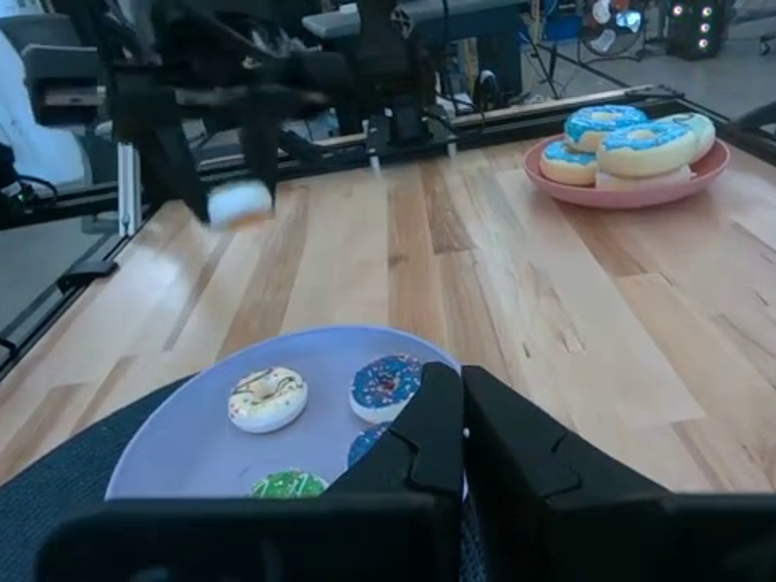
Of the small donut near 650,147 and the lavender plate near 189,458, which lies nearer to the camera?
lavender plate

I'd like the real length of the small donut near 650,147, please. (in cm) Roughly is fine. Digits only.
8

